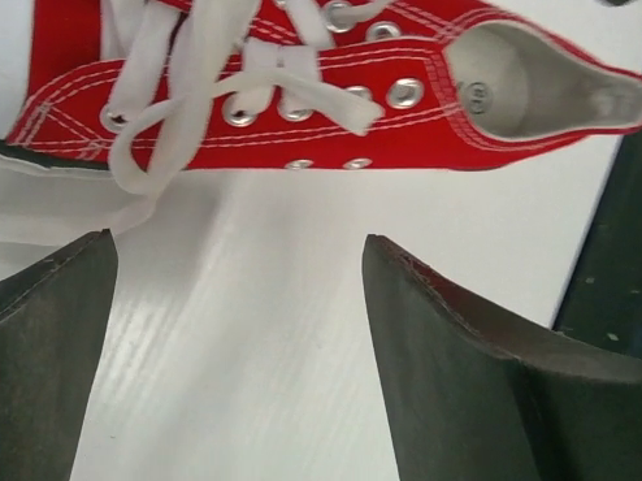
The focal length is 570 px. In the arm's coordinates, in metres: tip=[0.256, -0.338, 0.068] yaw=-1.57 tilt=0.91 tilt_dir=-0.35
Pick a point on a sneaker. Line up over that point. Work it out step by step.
Sneaker: pixel (350, 129)
Where the gripper would land: (181, 218)
Error right in the picture ≈ 0.034 m
Error up in the picture ≈ 0.031 m
Picture right, in the arm's axes = (cos(yaw), sin(yaw)) = (cos(-1.57), sin(-1.57)) = (0.001, -1.000)
Picture up, in the arm's axes = (-sin(yaw), cos(yaw)) = (1.000, 0.001)
Move = error right × picture right + error up × picture up = 0.034 × (0.001, -1.000) + 0.031 × (1.000, 0.001) = (0.031, -0.034) m
Target = tip + move = (0.256, -0.338) + (0.031, -0.034) = (0.287, -0.372) m
Length of the move = √(0.031² + (-0.034)²) = 0.046 m
Lined up before moving (within 0.02 m)? 0.046 ≥ 0.02, so no
